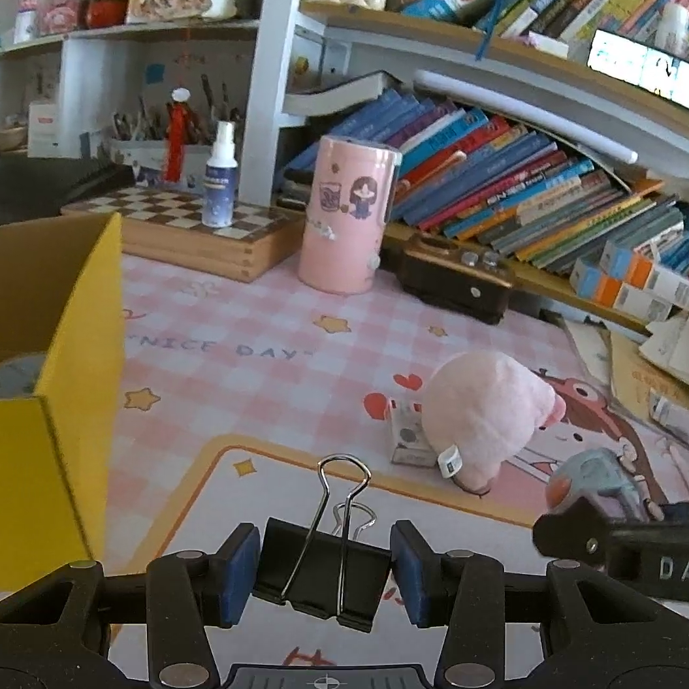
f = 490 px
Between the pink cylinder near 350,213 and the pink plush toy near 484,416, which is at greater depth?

That's the pink cylinder.

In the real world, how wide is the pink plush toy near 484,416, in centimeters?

7.7 centimeters, roughly.

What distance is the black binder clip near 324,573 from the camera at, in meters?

It's about 0.138 meters away.

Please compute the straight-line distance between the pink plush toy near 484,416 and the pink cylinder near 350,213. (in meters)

It comes to 0.284 meters.

